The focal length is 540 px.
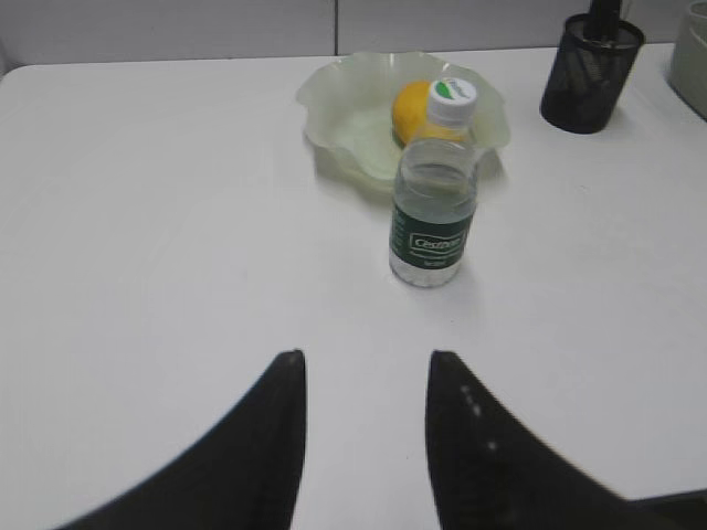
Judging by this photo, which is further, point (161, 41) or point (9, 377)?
point (161, 41)

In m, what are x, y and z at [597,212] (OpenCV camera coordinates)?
(0.232, -0.031, 0.520)

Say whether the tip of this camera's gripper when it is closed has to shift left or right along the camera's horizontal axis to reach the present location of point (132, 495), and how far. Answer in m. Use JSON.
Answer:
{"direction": "left", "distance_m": 0.030}

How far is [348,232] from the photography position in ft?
1.606

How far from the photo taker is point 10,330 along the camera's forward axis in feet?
1.330

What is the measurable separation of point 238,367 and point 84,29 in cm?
46.7

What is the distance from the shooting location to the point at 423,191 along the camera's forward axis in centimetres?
37.9

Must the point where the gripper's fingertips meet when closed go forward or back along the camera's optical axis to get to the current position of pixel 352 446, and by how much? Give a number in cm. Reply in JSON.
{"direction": "forward", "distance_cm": 23.7}

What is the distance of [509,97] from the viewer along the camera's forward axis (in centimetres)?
65.4

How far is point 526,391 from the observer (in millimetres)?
390

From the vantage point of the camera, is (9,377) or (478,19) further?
(478,19)

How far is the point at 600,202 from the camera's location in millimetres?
530

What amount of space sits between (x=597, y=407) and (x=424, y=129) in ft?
0.748

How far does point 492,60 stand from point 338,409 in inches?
20.79

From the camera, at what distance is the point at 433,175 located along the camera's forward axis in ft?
1.214

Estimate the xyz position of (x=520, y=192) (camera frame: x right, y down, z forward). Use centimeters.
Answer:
(16.5, -5.1, 53.6)

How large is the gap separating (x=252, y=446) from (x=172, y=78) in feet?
2.107

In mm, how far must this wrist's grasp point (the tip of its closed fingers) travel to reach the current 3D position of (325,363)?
283

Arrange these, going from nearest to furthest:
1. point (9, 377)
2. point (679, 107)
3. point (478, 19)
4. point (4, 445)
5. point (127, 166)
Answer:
point (4, 445) → point (9, 377) → point (127, 166) → point (679, 107) → point (478, 19)

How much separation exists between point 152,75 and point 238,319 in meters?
0.376

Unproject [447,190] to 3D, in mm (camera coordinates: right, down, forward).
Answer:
(65, -38, 376)

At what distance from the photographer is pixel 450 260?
1.403ft

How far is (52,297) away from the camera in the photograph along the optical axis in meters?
0.427

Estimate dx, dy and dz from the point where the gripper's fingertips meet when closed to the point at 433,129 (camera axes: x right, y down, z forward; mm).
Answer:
(50, -107, 234)

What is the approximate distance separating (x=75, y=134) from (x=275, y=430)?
573mm

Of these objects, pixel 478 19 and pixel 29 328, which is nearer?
pixel 29 328

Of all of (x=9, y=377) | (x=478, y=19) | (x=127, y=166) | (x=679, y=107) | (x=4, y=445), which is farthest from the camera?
(x=478, y=19)
